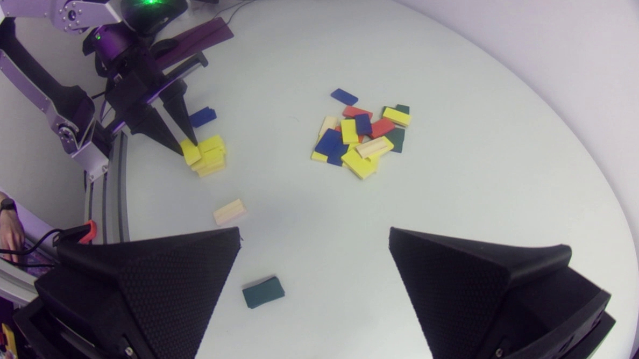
Q1. How far off is the spot at pixel 377,232 from whoever took this picture in centimeters?
A1. 27.2cm

Q2. How far away does the spot at pixel 453,288 sit from the point where this was shot in centimeters?
A2. 6.3cm

Q3. Camera-to-spot at pixel 271,289 range in centimeters?
A3. 23.5cm

Q4. depth from camera for the spot at pixel 215,42
In centimeters, please.
A4. 55.0cm

